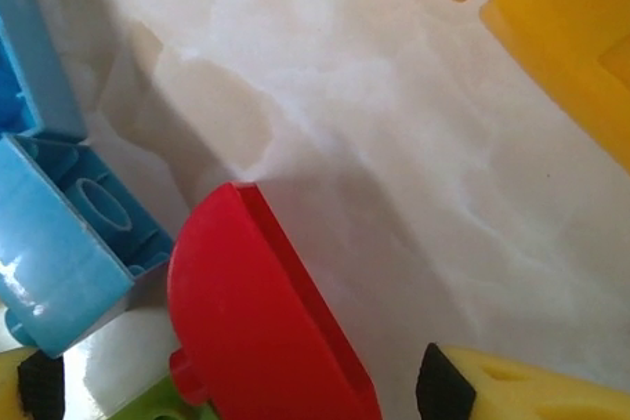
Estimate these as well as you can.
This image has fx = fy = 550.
Prompt: If this photo were turned upside down, would the small blue brick at (50,246) show up to the left or right of the rounded red brick at (271,350)?
Response: Right.

Prompt: Panning a tight window horizontally from the rounded red brick at (271,350) toward the small blue brick at (50,246): is that a pan to the left or right?
Response: Left.

